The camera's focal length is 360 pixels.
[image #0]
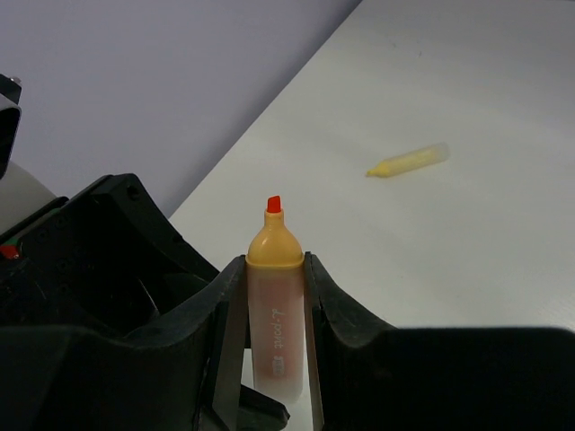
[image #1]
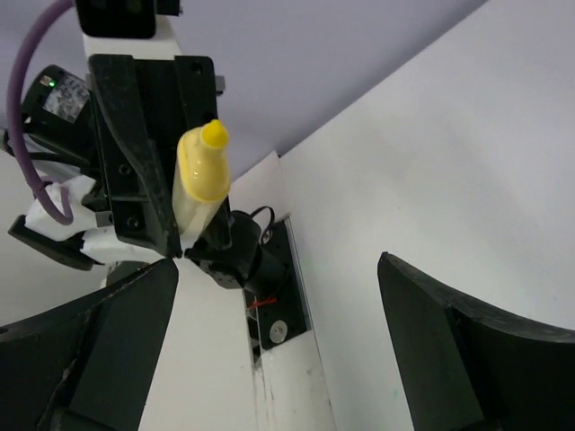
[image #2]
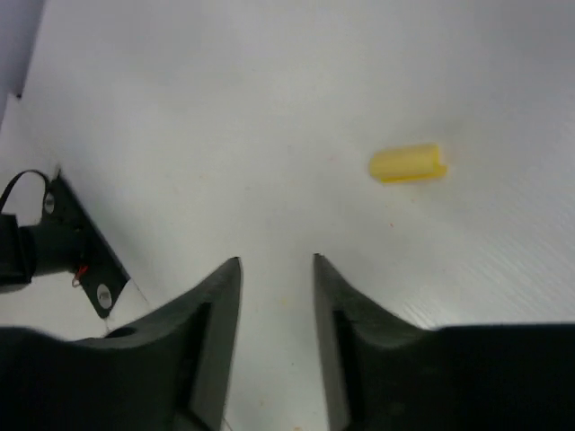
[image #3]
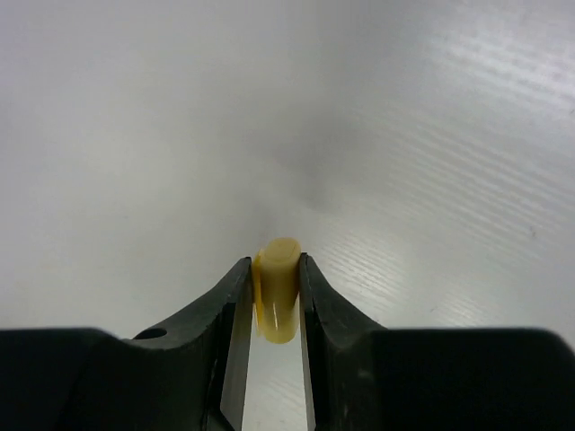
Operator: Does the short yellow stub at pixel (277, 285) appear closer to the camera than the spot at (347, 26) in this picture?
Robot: Yes.
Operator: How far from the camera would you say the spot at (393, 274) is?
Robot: Around 207 mm.
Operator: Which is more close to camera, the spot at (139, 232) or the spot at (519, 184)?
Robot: The spot at (519, 184).
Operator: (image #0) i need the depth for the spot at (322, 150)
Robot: Around 529 mm.
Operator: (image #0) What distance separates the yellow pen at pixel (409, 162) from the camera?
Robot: Around 451 mm.
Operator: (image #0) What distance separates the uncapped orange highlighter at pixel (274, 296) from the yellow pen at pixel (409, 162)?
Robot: Around 359 mm.
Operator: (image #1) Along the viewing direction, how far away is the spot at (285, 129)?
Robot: Around 686 mm.
